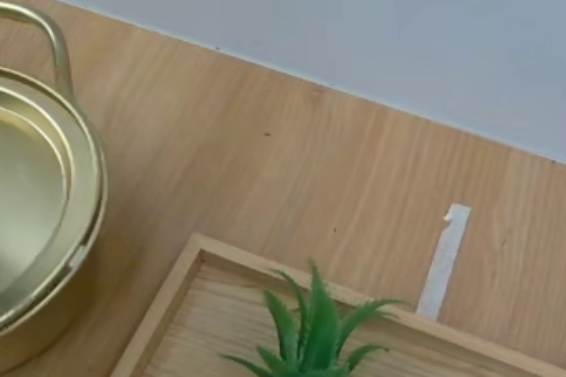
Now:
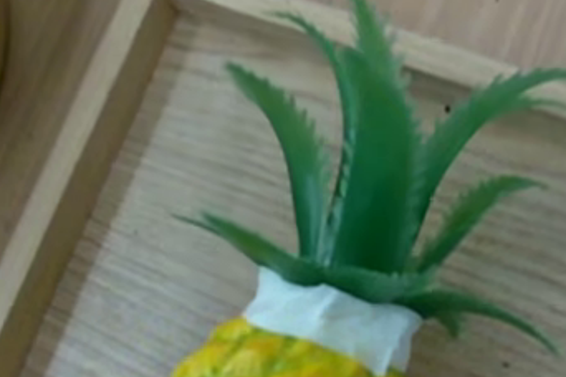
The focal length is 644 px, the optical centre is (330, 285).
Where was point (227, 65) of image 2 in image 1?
[229, 289]
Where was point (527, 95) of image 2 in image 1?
[379, 309]
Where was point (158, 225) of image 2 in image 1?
[188, 369]
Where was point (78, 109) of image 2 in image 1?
[154, 305]
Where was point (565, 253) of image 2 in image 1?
out of view
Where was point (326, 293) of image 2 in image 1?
out of view
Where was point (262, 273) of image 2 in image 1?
out of view
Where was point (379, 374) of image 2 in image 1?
out of view
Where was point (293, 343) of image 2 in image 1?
out of view
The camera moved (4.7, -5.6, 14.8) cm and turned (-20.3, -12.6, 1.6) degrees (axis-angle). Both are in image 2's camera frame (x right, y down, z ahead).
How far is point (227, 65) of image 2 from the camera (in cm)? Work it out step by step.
In image 1: (229, 289)
Lens distortion: small
Corrected for the turn = (229, 289) rotated by (20.3, 12.6, -1.6) degrees = (368, 53)
Disparity in x = 368 - 227 = 141 px
Pixels from centre = 368 - 330 = 38 px
Depth = (focal length · move right - pixels from centre · move ahead) / disparity = (644 · 4.7 - 38 · 14.8) / 141 = (3026.8 - 562.4) / 141 = 2464.4 / 141 = 17.5 cm
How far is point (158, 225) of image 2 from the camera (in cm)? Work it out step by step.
In image 1: (188, 369)
Lens distortion: small
Corrected for the turn = (188, 369) rotated by (20.3, 12.6, -1.6) degrees = (331, 140)
Disparity in x = 331 - 158 = 173 px
Pixels from centre = 331 - 330 = 1 px
Depth = (focal length · move right - pixels from centre · move ahead) / disparity = (644 · 4.7 - 1 · 14.8) / 173 = (3026.8 - 14.8) / 173 = 3012 / 173 = 17.4 cm
